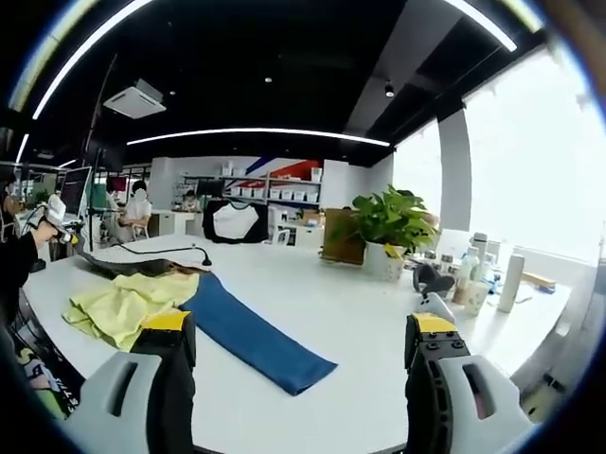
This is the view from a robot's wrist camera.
Please report the distance between the lens and the surface at 440,214. Tell me briefly.
It's roughly 2.28m from the lens.

Please report the distance between the lens and the surface at 291,78. Tell me briefly.
It's roughly 2.37m from the lens.

Please report the distance between the lens and the surface at 204,342. Tell me briefly.
It's roughly 0.25m from the lens.

Please report the distance between the lens and the surface at 261,298. Tell me briefly.
It's roughly 0.46m from the lens.

Please report the distance between the lens and the surface at 328,67. Tell me briefly.
It's roughly 2.04m from the lens.

Please report the distance between the lens and the surface at 445,226. Tell me briefly.
It's roughly 2.15m from the lens.

What distance separates the surface at 280,396 from the camera? Tell me briefly.
The depth is 0.17m.

Please estimate how far the surface at 440,214 lies from the surface at 280,396. Tell me briefly.
Somewhere around 2.90m.

